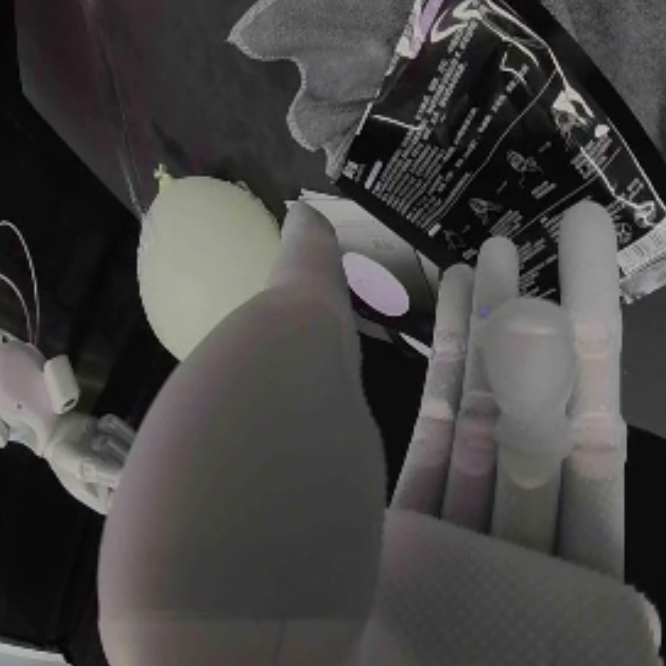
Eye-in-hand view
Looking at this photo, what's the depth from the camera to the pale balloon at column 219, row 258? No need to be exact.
~31 cm
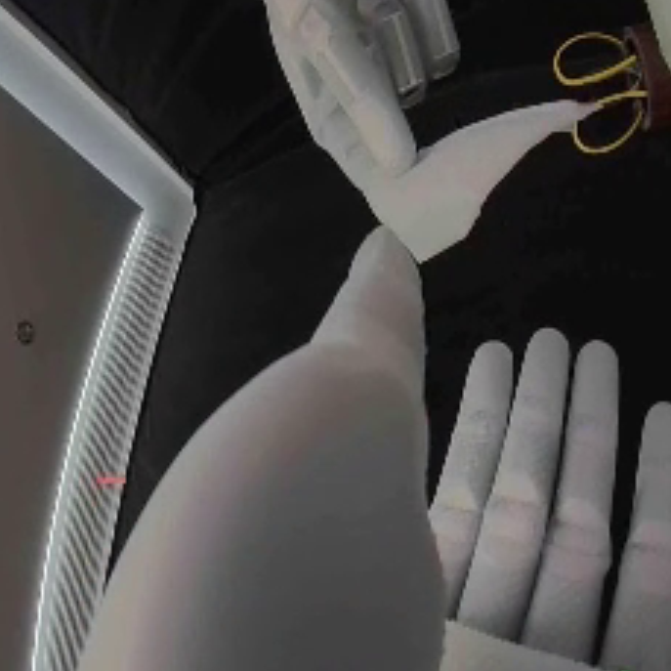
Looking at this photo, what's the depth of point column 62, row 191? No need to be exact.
~118 cm
